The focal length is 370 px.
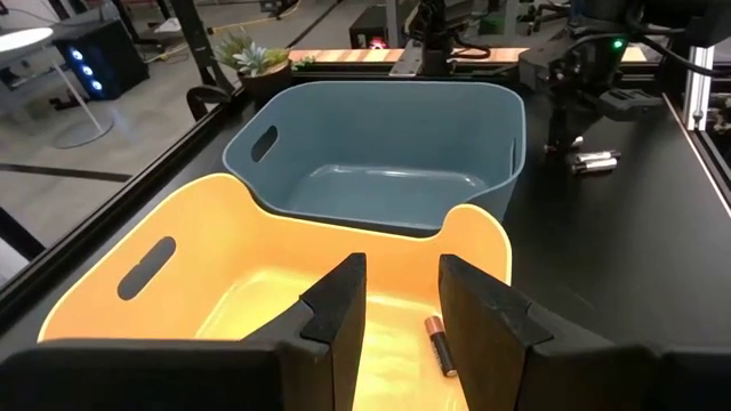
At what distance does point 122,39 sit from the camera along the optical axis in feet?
10.755

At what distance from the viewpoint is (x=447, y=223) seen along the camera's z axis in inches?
11.34

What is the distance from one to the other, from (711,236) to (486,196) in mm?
296

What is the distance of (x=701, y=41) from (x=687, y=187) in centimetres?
19.1

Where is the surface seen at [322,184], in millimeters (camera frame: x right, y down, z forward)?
(-67, -37, 536)

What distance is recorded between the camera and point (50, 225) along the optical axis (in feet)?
6.081

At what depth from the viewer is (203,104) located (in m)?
0.818

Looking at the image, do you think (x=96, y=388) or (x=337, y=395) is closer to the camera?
(x=96, y=388)

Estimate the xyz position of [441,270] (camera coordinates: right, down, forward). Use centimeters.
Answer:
(2.0, 1.7, 10.3)

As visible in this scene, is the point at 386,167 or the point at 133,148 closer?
the point at 386,167

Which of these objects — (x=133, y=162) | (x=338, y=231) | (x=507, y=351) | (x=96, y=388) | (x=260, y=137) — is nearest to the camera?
(x=96, y=388)

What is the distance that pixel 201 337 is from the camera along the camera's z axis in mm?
343

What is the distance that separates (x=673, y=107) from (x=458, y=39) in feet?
1.224

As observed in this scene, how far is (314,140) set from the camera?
544 millimetres

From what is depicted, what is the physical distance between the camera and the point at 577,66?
0.401m

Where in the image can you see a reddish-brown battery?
[441,345]

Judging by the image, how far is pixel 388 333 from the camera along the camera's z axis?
32.8 centimetres

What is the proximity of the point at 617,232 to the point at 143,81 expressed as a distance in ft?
13.458
